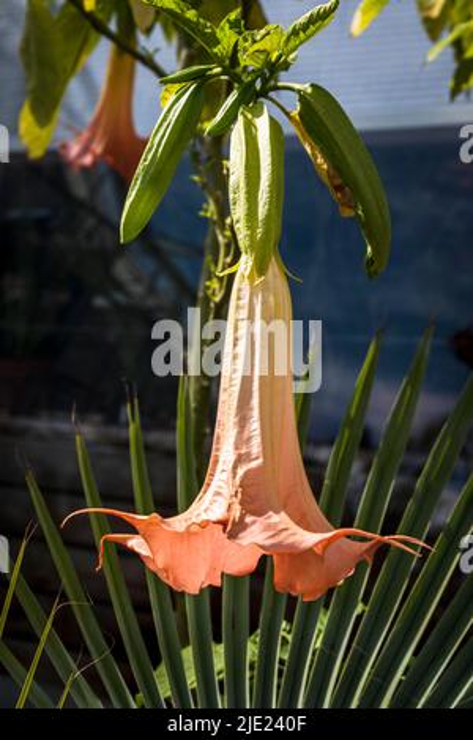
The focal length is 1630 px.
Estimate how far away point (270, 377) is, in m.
0.897
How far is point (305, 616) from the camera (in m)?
1.103
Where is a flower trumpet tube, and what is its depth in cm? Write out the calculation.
Position in the image: (254, 472)
Opposite edges: (245, 573), (273, 257)
Span in pixels = sqrt((273 - 245)^2 + (573 - 257)^2) = 317 px
Real span ≈ 17.0 cm
Distance = focal length * real span / span in pixels = 1630 * 17.0 / 317 = 87.4 cm
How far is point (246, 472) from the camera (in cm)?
87.2
